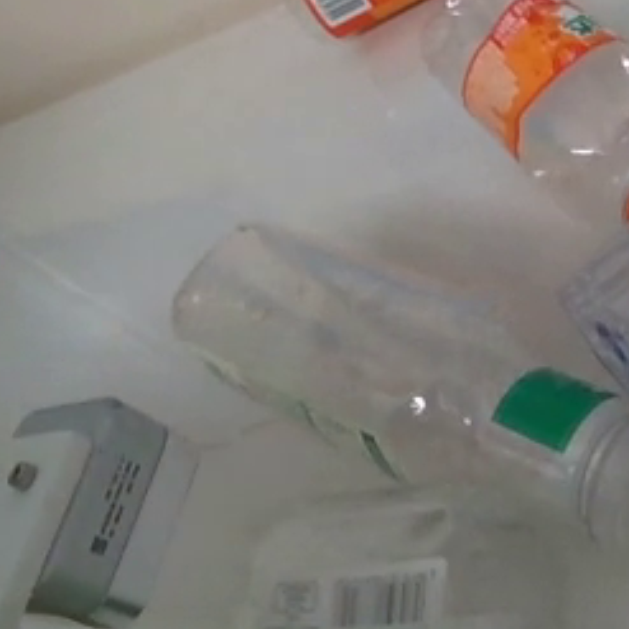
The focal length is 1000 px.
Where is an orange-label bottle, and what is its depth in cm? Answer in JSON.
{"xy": [538, 39], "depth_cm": 36.0}
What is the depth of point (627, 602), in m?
0.290
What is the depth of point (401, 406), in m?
0.310
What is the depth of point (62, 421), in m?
0.204
